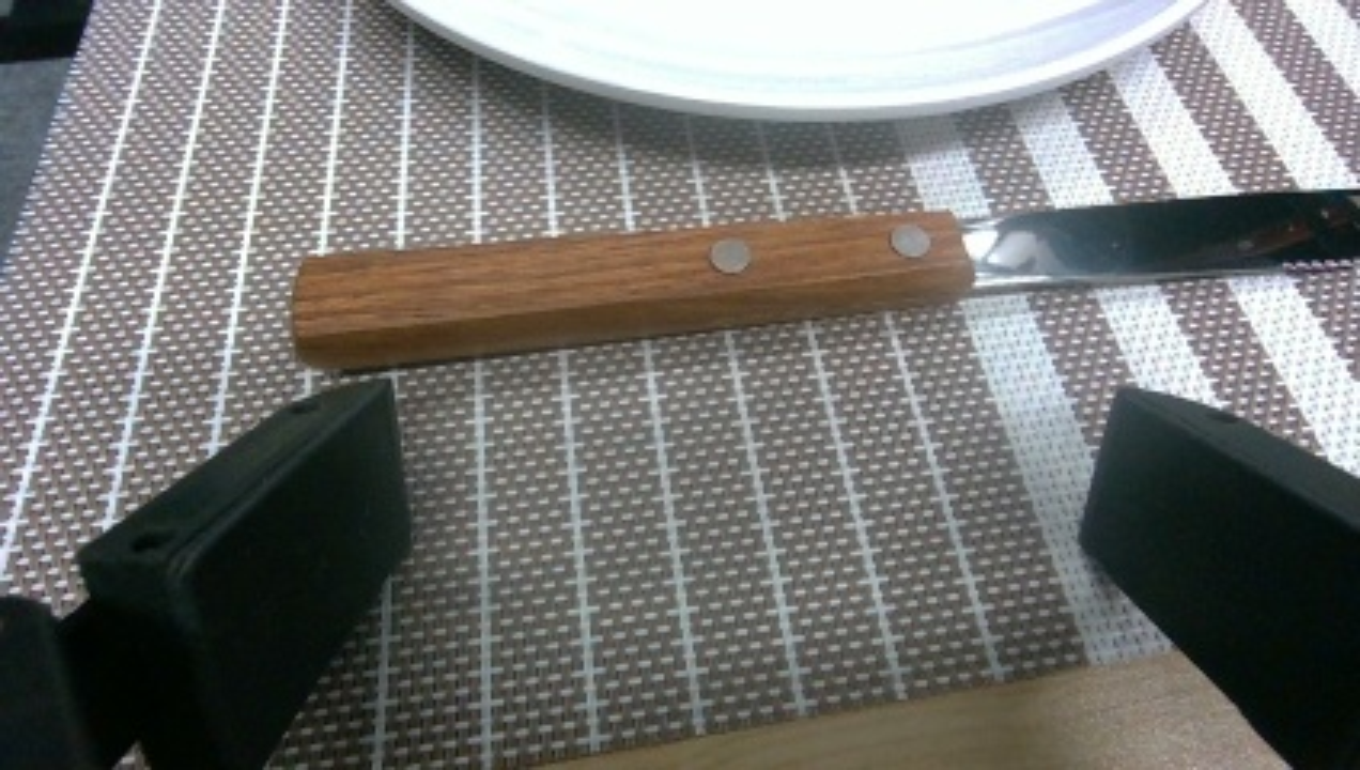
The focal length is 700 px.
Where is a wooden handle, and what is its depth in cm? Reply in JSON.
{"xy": [392, 309], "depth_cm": 9.4}
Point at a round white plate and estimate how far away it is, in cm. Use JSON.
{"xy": [787, 59], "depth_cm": 12.1}
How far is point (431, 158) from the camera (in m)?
0.12
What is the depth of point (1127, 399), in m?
0.08
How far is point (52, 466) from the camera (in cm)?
9.7
